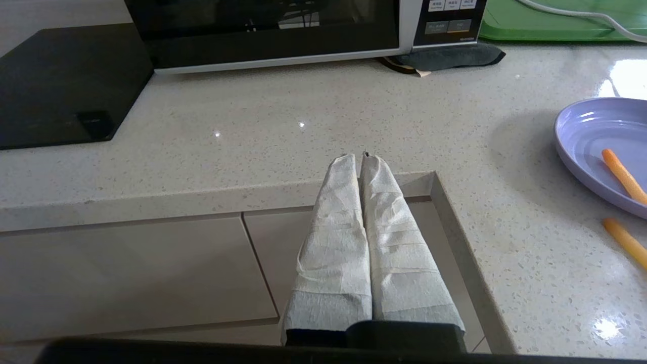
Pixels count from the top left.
Which of these is closer to the viewer: the plate at (591, 137) or the spot at pixel (492, 60)? Reply in plain English.
=> Depth-wise, of the plate at (591, 137) and the spot at pixel (492, 60), the nearer is the plate at (591, 137).
If you measured from the camera, how much farther would the spot at pixel (49, 113) be than the spot at pixel (568, 273)? Reply in plain English.
=> Behind the spot at pixel (568, 273), at a greater camera distance, sits the spot at pixel (49, 113), by 17.6 cm.
Looking at this photo, what's the depth of the spot at pixel (542, 321)? Reply in plain English.
=> The spot at pixel (542, 321) lies at roughly 22.1 cm from the camera.
How far off is the spot at pixel (568, 273) from the plate at (591, 137)? Reply in plain English.
=> The Euclidean distance from the plate at (591, 137) to the spot at pixel (568, 273) measures 19.4 cm.
